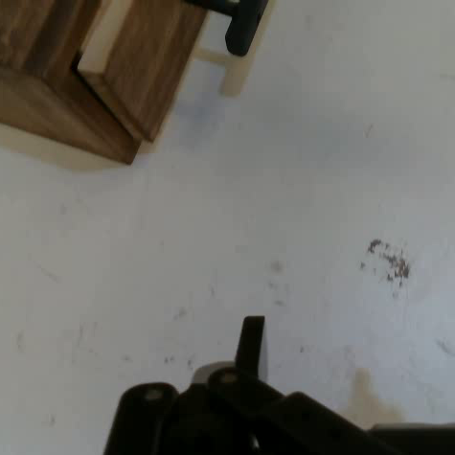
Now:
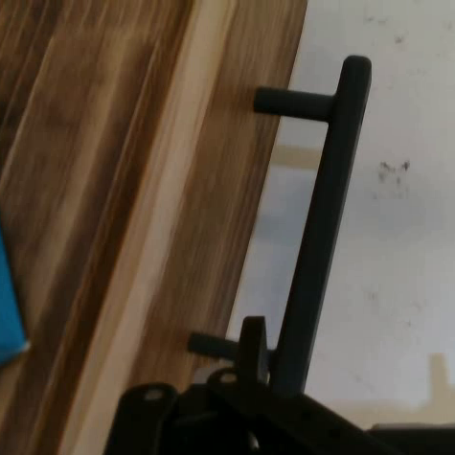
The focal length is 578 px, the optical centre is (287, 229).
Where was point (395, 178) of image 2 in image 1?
out of view
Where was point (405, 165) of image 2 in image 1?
out of view
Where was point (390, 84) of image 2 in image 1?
out of view
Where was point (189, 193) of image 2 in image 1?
out of view
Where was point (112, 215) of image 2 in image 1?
out of view
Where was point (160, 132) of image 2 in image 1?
out of view
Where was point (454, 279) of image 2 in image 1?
[365, 13]
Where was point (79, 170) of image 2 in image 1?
out of view
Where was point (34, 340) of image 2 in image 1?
out of view
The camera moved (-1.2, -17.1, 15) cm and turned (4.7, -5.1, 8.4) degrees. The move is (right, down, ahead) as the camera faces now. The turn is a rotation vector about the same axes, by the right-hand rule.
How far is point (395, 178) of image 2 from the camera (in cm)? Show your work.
In image 1: out of view, so can't triangulate
Depth ~ 34.4 cm
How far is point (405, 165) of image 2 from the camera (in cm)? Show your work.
In image 1: out of view, so can't triangulate
Depth ~ 34.5 cm
